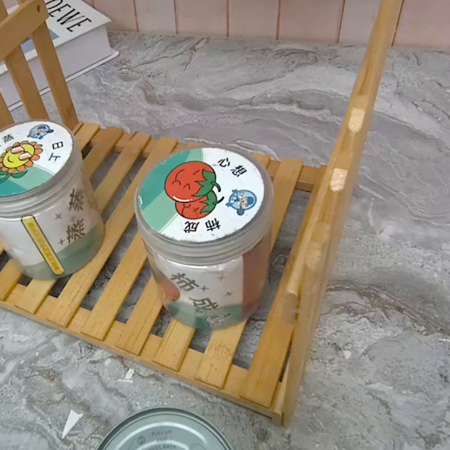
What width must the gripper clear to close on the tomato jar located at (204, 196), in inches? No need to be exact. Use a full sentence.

To fit around the tomato jar located at (204, 196), the fingers should spread 3 inches.

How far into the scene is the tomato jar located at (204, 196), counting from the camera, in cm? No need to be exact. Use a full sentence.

The depth of the tomato jar located at (204, 196) is 26 centimeters.

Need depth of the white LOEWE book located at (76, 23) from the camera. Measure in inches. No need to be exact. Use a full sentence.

Looking through the camera, the white LOEWE book located at (76, 23) is about 22 inches away.

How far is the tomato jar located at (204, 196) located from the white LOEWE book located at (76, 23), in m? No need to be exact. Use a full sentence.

The straight-line distance between the tomato jar located at (204, 196) and the white LOEWE book located at (76, 23) is 0.42 meters.

